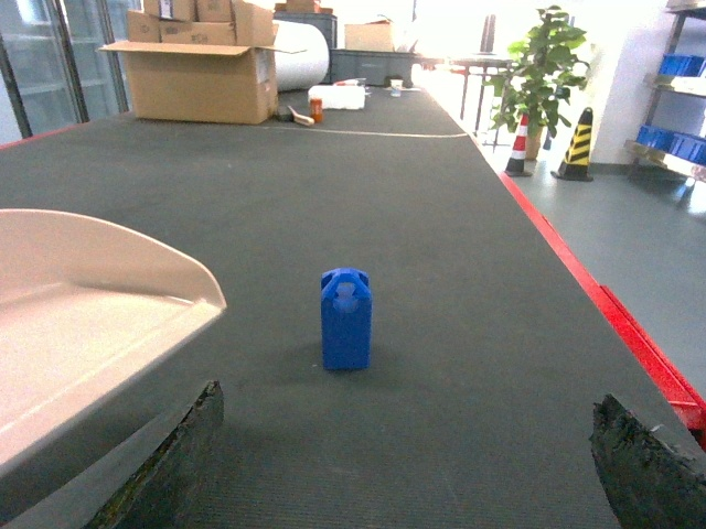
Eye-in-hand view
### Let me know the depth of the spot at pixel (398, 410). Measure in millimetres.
372

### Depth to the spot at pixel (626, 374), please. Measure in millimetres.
425

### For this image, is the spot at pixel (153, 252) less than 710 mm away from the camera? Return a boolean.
True

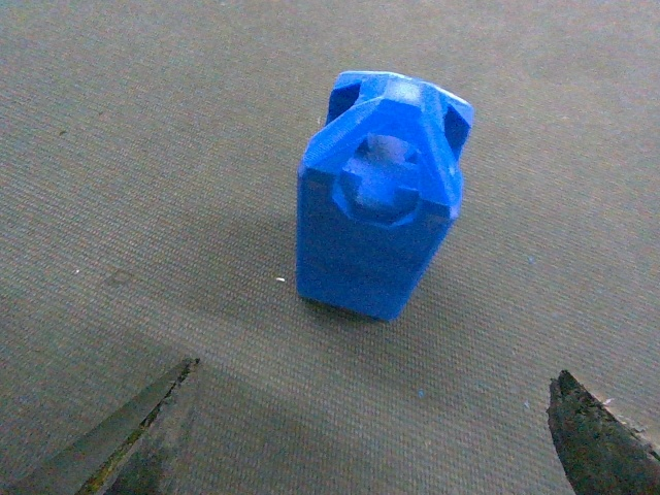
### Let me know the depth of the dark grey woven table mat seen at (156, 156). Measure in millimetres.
215

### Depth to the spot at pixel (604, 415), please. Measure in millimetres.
81

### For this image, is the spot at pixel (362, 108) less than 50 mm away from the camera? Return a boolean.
False

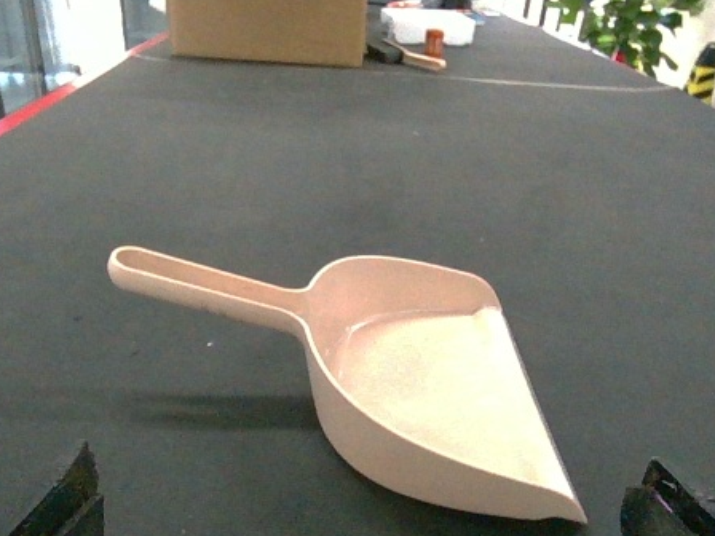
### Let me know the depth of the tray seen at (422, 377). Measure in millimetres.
455

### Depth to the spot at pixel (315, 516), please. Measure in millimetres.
343

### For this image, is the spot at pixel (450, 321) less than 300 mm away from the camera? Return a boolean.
False

